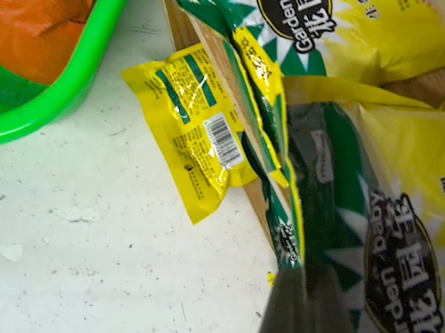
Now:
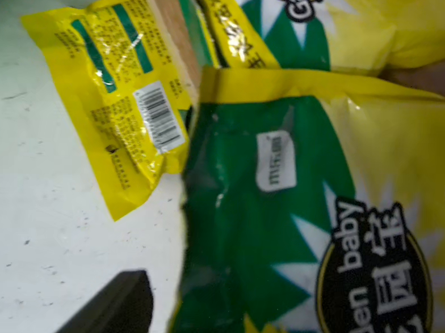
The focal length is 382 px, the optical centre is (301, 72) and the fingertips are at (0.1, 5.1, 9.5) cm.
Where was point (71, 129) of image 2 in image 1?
[159, 154]
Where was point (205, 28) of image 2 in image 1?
[240, 63]
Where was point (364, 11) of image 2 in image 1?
[351, 40]
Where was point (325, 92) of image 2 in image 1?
[343, 99]
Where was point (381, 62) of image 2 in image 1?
[371, 76]
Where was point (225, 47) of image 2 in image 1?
[254, 75]
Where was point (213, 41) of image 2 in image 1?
[246, 72]
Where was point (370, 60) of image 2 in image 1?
[358, 76]
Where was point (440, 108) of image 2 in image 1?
[427, 114]
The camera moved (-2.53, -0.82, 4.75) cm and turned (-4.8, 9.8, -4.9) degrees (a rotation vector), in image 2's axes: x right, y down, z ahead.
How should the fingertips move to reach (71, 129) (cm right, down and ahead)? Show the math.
Match in image 1: (159, 154)
Lens distortion: small, but non-square pixels can throw off triangulation
Depth ≈ 26.1 cm
Right of the camera ≈ -15.7 cm
Down from the camera ≈ 3.7 cm
From the fingertips = (right, down, depth) - fingertips = (-15.7, 3.7, 26.1) - (0.1, 5.1, 9.5) = (-15.8, -1.4, 16.6) cm
Between the fingers? no
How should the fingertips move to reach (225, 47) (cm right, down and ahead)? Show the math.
Match in image 1: (254, 75)
Lens distortion: small
Corrected for the turn = (254, 75) rotated by (4.8, -9.8, 4.9) degrees = (187, 35)
Parallax in x = 187 - 225 = -38 px
Pixels from centre = 187 - 301 = -114 px
Depth = (focal length * move right - pixels from centre * move ahead) / parallax = (382 * (-2.53) - (-114) * 4.75) / (-38) = (-966.46 - (-541.5)) / (-38) = -424.96 / (-38) = 11.2 cm
Right of the camera = (x - centre x) * depth / focal length = (225 - 301) * 11.2 / 382 = -2.2 cm
Down from the camera = (y - centre y) * depth / focal length = (47 - 72) * 11.2 / 382 = -0.7 cm
From the fingertips = (right, down, depth) - fingertips = (-2.2, -0.7, 11.2) - (0.1, 5.1, 9.5) = (-2.3, -5.8, 1.7) cm
Between the fingers? no
